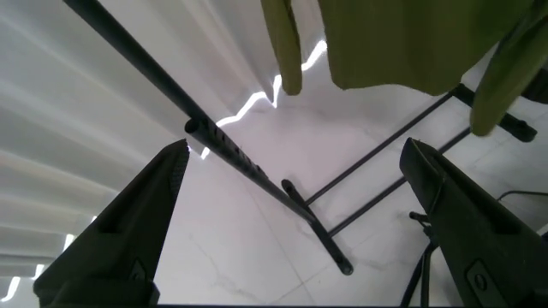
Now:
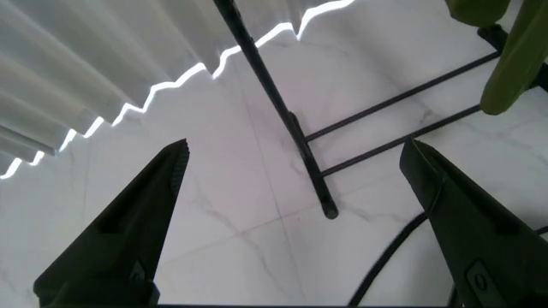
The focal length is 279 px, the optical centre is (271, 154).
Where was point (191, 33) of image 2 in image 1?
[175, 123]
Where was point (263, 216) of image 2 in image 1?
[286, 285]
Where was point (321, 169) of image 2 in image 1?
[327, 230]
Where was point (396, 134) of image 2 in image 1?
[386, 183]
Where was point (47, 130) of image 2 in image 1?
[46, 242]
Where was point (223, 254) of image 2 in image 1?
out of view
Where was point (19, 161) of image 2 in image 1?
[17, 279]
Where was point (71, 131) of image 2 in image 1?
[68, 236]
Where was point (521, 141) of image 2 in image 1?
[487, 172]
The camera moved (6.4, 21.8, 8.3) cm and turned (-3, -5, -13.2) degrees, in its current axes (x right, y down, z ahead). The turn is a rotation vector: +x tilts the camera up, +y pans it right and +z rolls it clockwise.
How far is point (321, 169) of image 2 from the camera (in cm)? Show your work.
Same point in image 1: (327, 230)
Lens distortion: small
With the camera's turn undone = (327, 230) rotated by (3, 5, 13.2) degrees = (334, 229)
Parallax in y = 229 - 169 = 60 px
Pixels from centre = 229 - 154 = 75 px
Depth = (focal length · move down - pixels from centre · move ahead) / parallax = (279 · 21.8 - 75 · 8.3) / 60 = (6082.2 - 622.5) / 60 = 5459.7 / 60 = 91.0 cm
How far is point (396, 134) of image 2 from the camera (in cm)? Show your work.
Same point in image 1: (386, 183)
Lens distortion: small
With the camera's turn undone = (386, 183) rotated by (3, 5, 13.2) degrees = (406, 198)
Parallax in y = 198 - 134 = 64 px
Pixels from centre = 198 - 154 = 44 px
Depth = (focal length · move down - pixels from centre · move ahead) / parallax = (279 · 21.8 - 44 · 8.3) / 64 = (6082.2 - 365.2) / 64 = 5717 / 64 = 89.3 cm
